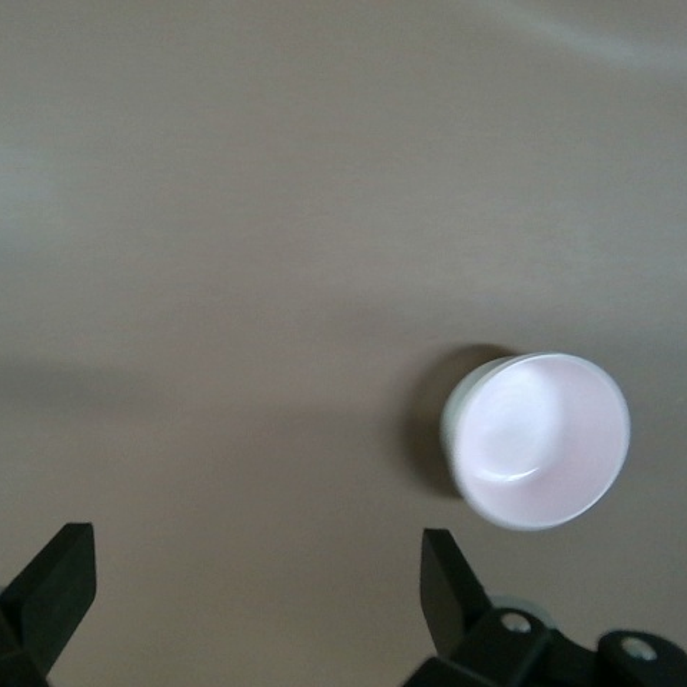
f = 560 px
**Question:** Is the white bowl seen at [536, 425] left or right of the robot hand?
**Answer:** Right.

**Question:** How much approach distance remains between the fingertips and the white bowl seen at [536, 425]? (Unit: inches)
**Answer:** Approximately 9.0 in.

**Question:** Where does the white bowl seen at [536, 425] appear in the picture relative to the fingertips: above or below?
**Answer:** Above.

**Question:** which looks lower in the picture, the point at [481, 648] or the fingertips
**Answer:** The point at [481, 648].

